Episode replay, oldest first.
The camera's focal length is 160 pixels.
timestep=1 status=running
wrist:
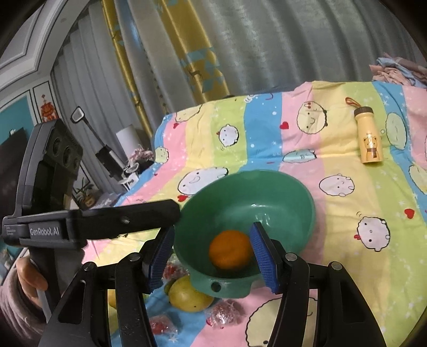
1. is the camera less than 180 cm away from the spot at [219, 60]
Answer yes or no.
yes
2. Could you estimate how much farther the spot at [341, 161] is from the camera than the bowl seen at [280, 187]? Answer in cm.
6.1 cm
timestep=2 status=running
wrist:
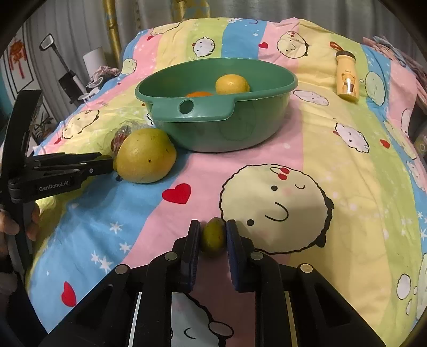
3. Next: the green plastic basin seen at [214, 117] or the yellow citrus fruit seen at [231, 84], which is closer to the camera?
the green plastic basin
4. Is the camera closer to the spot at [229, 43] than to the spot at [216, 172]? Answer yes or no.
no
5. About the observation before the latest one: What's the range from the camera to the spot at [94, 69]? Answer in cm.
100.0 cm
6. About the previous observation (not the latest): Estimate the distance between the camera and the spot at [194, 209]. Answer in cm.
28.9 cm
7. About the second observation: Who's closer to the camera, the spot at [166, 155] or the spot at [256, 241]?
the spot at [256, 241]
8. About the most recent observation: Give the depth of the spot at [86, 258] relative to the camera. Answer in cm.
11.1 cm
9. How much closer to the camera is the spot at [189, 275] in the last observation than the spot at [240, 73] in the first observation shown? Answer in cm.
67.2 cm
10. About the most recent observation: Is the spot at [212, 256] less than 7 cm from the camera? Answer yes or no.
no
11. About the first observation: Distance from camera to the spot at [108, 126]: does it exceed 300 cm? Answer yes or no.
no
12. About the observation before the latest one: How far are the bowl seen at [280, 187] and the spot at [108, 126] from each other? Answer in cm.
166.8 cm
